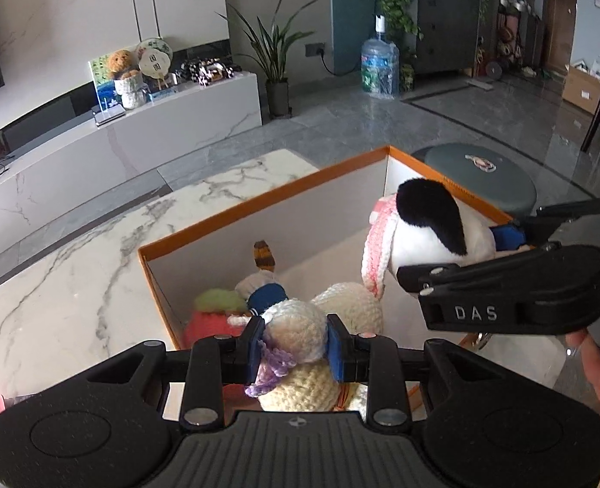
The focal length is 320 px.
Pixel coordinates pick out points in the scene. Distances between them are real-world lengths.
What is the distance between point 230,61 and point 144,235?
1464 millimetres

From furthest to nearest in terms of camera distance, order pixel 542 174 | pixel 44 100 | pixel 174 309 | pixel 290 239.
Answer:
pixel 542 174, pixel 44 100, pixel 290 239, pixel 174 309

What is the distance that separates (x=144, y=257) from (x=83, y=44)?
1502 millimetres

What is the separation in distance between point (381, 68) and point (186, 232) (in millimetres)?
2053

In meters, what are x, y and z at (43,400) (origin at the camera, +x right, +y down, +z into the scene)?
(-0.061, 0.037, 0.051)

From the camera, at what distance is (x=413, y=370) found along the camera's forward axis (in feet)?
0.292

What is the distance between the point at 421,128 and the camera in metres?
1.599

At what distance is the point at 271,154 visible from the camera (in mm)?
578

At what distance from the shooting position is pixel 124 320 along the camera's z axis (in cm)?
32.5

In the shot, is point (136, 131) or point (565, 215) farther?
point (136, 131)

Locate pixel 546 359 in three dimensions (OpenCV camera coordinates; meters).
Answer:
(0.266, 0.124, 0.254)

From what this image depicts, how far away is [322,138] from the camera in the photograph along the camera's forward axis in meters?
1.513

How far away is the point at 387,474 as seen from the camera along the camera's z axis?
0.044 meters

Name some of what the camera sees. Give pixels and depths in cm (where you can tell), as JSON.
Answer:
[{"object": "blue band", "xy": [267, 293]}, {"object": "cream crochet doll", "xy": [295, 333], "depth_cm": 13.2}, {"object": "marble table", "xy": [80, 260], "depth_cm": 39.9}, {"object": "red-and-green knitted toy", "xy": [212, 306], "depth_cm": 24.6}]

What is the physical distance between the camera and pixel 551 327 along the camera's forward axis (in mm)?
89

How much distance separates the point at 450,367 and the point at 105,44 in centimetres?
170.9

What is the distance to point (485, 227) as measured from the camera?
0.575 ft

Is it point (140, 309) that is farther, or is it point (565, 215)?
point (140, 309)
